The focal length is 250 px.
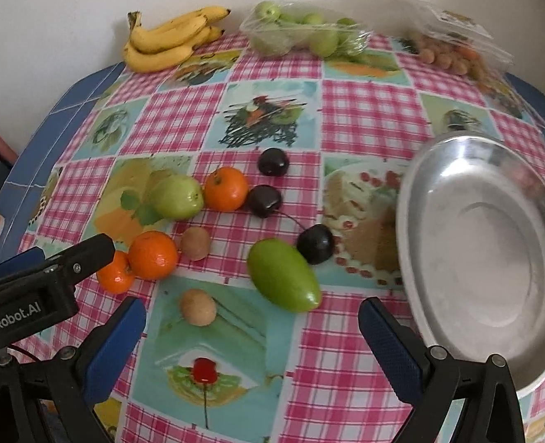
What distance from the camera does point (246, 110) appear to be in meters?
0.264

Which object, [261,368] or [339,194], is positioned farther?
[339,194]

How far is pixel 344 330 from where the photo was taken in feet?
0.507

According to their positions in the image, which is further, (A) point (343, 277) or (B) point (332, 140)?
(B) point (332, 140)

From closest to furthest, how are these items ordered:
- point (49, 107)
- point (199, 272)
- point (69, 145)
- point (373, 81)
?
point (199, 272), point (373, 81), point (69, 145), point (49, 107)

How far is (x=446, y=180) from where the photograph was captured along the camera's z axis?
0.614ft

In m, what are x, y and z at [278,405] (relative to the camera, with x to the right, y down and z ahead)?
(0.007, 0.121, 0.135)

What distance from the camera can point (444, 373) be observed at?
2.07 inches

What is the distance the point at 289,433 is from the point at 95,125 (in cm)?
46.6

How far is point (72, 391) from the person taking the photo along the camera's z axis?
0.129 ft

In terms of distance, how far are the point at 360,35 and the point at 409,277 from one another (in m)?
0.294

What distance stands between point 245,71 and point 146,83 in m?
0.188

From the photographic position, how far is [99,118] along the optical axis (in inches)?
12.83

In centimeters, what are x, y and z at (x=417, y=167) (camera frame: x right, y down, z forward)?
(11.0, -4.1, 16.6)

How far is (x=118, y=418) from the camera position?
131 mm

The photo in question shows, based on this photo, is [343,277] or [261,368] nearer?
[261,368]

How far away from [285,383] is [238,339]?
0.044 m

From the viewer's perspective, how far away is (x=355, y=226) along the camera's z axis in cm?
18.8

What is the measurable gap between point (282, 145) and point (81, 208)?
244 mm

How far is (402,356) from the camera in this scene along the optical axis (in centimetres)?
6.7

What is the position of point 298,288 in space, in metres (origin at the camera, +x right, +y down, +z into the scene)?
(0.016, 0.039, 0.146)

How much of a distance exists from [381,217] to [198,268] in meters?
0.149

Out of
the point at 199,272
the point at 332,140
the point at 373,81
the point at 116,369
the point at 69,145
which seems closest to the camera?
the point at 116,369
